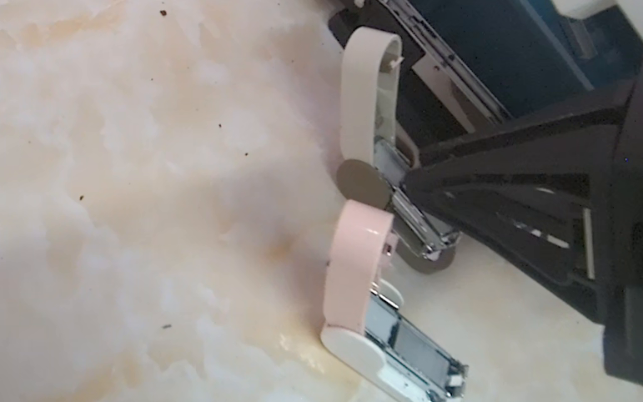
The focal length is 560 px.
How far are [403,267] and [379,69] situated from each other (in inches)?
3.66

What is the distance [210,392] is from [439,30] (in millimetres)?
218

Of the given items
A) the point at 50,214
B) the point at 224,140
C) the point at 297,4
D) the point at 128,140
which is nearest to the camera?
the point at 50,214

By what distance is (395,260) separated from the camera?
281 millimetres

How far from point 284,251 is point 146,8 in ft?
0.418

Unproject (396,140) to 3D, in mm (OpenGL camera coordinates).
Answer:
(31, 27, -271)

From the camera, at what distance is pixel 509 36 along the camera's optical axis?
0.296 m

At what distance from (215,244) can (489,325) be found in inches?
5.38

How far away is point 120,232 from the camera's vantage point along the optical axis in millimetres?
216

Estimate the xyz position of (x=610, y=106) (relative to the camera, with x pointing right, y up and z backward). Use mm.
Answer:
(92, 31, -212)

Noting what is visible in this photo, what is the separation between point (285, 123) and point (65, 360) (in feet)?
0.468

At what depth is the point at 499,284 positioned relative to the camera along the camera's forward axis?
307mm

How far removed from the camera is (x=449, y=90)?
0.991 ft

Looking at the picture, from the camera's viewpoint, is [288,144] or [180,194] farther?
[288,144]

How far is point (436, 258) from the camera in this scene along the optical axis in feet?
0.927

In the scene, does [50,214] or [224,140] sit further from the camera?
[224,140]

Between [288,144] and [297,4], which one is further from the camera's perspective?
[297,4]

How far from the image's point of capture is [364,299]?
21.0 cm

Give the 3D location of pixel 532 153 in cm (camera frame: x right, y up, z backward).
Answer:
(6.9, 1.7, -21.5)

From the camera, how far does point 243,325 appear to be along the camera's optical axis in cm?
23.2

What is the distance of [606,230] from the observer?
7.78 inches

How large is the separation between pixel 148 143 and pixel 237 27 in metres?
0.082

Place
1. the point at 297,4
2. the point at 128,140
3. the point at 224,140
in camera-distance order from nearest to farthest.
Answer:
1. the point at 128,140
2. the point at 224,140
3. the point at 297,4
